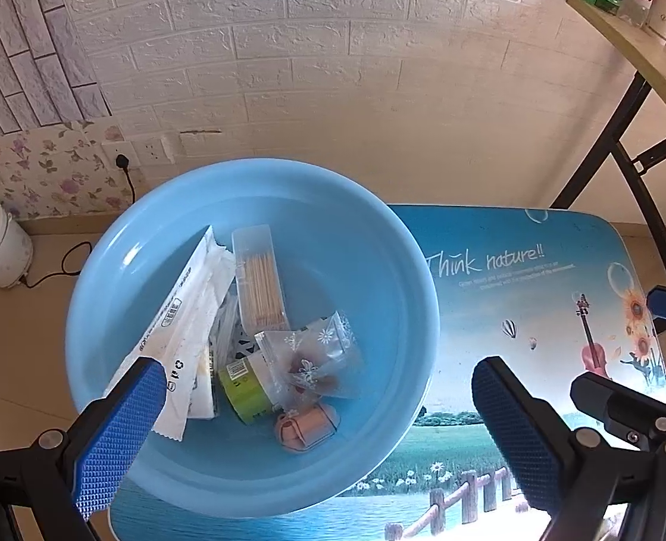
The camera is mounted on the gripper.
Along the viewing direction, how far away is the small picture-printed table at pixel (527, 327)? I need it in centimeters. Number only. 31.8
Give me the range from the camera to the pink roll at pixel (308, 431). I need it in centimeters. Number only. 23.5
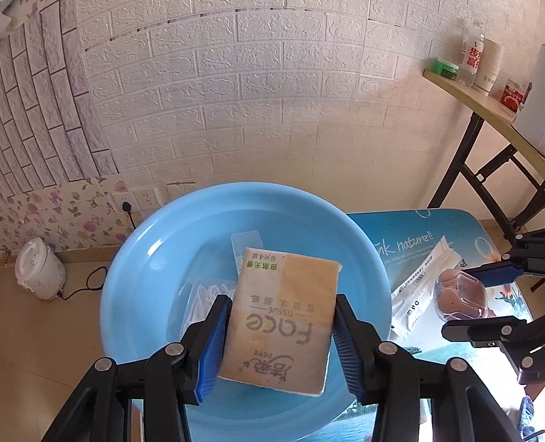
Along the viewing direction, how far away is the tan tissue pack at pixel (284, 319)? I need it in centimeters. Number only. 10.0
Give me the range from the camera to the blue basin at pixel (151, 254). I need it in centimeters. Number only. 24.0
